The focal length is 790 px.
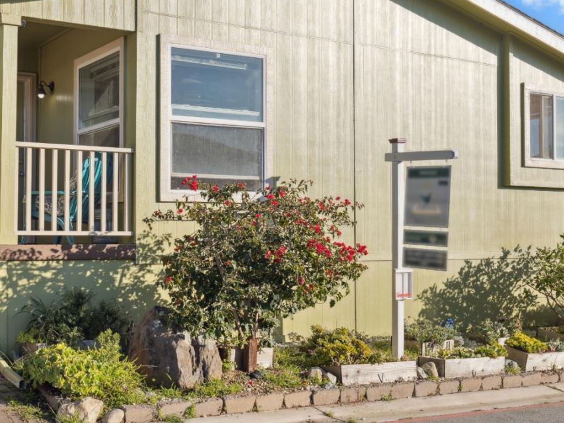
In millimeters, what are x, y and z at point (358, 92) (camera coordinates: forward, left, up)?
(9856, -951, 1478)

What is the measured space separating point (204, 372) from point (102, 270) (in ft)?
5.89

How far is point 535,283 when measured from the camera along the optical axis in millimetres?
10865

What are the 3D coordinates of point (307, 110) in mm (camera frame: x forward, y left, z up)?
(9416, -302, 1204)

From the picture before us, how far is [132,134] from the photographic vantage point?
328 inches

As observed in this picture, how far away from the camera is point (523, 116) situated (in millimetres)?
11186

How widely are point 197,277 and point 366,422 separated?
1.94 m

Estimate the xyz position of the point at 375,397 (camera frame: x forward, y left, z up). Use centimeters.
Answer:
(733, -86, -171)

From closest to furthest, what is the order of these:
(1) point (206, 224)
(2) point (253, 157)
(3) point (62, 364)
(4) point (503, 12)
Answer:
1. (3) point (62, 364)
2. (1) point (206, 224)
3. (2) point (253, 157)
4. (4) point (503, 12)

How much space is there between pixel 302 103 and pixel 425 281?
2.84 metres

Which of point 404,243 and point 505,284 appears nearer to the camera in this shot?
point 404,243

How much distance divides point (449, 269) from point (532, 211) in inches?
68.7

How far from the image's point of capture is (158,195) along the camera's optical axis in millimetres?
8384

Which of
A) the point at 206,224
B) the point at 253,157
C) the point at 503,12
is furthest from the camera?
the point at 503,12

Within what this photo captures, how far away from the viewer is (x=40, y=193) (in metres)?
7.40

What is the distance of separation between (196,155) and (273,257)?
85.1 inches

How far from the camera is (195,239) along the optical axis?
727 centimetres

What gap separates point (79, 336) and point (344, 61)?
4776 millimetres

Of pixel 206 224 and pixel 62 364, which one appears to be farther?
pixel 206 224

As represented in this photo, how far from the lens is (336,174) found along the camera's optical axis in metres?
9.58

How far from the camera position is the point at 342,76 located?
31.9 ft

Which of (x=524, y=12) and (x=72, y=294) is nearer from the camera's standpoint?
(x=72, y=294)

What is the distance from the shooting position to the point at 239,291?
7064 millimetres
